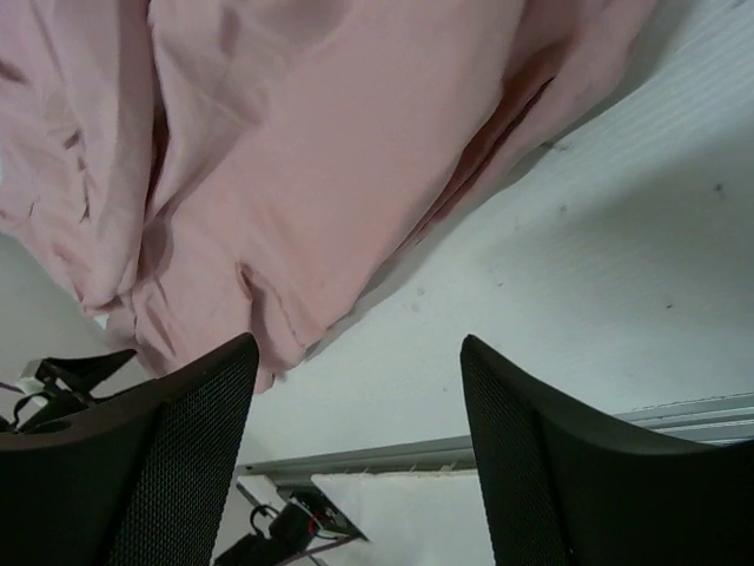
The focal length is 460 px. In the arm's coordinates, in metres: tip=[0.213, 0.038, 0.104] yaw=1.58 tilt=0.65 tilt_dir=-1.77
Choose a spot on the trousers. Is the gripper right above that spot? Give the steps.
Trousers: at (296, 177)
Where the gripper would land: (490, 211)
Gap right in the image: about -0.101 m
Gap up in the image: about -0.010 m, after correcting for the viewing angle (in raw pixels, the point is above the landing spot)
Image right, in the arm's axes = (cos(yaw), sin(yaw)) = (cos(1.58), sin(1.58)) = (-0.009, 1.000)
Image up, in the arm's axes = (-sin(yaw), cos(yaw)) = (-1.000, -0.009)
Move = gap right * image right + gap up * image up = -0.101 * (-0.009, 1.000) + (-0.010) * (-1.000, -0.009) = (0.011, -0.101) m
New position = tip + move = (0.213, 0.038) + (0.011, -0.101) = (0.224, -0.063) m
Length of the move = sqrt(0.011^2 + (-0.101)^2) = 0.102 m
Lined up (within 0.02 m)? 0.102 >= 0.02, so no
